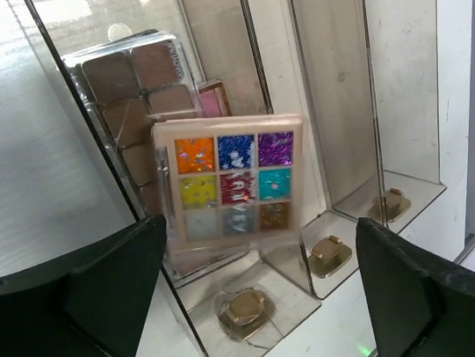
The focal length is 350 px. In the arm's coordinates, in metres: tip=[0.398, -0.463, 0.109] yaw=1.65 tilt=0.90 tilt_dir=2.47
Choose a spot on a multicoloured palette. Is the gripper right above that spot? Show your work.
Multicoloured palette: pixel (232, 174)
Going straight down, the gripper lands at: (219, 204)
Gap right in the image ≈ 0.005 m
Gap up in the image ≈ 0.016 m
Image right, in the arm's axes = (cos(yaw), sin(yaw)) = (cos(1.65), sin(1.65)) = (-0.079, 0.997)
Image up, in the arm's axes = (-sin(yaw), cos(yaw)) = (-0.997, -0.079)
Move = gap right × image right + gap up × image up = 0.005 × (-0.079, 0.997) + 0.016 × (-0.997, -0.079) = (-0.016, 0.004) m
Target = tip + move = (0.398, -0.463) + (-0.016, 0.004) = (0.382, -0.459) m
Length of the move = √((-0.016)² + 0.004²) = 0.016 m
Lined up (within 0.02 m)? 0.016 < 0.02, so yes
